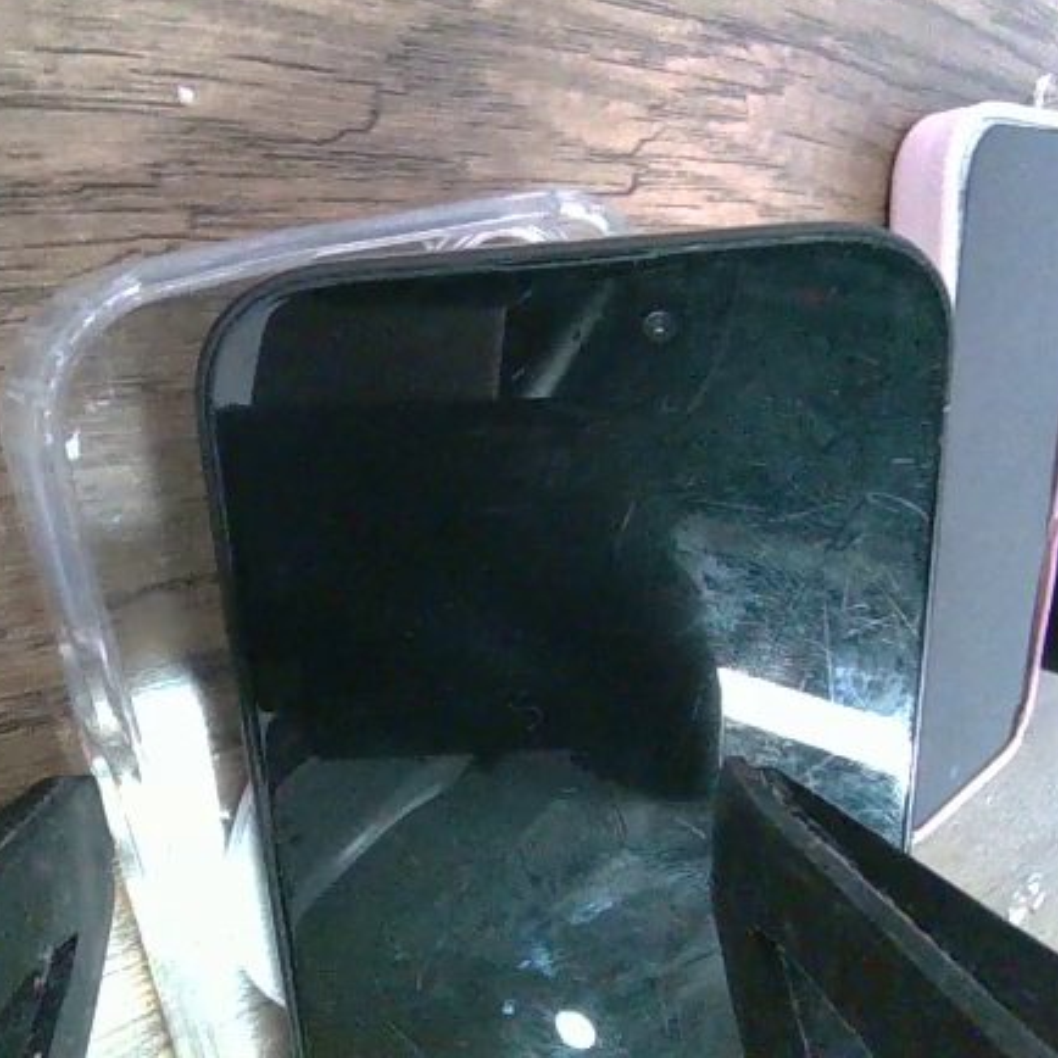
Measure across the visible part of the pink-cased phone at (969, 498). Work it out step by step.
True size ~ 15.5 cm
Endpoints: (940, 825), (1005, 104)
Size in the image = sqrt((1005 - 940)**2 + (825 - 104)**2) = 724 px
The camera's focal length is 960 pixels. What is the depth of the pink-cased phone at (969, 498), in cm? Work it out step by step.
Distance from the camera = focal length * true size / size in the image = 960 * 15.5 / 724 = 20.6 cm
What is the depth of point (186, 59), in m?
0.091
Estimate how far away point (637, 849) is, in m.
0.113
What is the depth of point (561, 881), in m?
0.111
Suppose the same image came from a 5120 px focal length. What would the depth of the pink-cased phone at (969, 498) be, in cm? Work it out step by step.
Distance from the camera = focal length * true size / size in the image = 5120 * 15.5 / 724 = 109.6 cm
